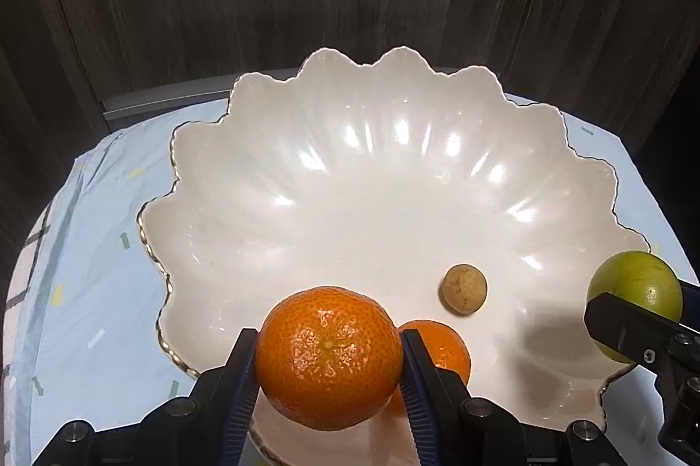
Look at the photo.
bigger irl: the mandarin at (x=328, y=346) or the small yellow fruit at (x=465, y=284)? mandarin
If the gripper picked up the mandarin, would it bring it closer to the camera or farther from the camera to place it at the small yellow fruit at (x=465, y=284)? farther
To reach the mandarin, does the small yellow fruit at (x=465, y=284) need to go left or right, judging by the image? left
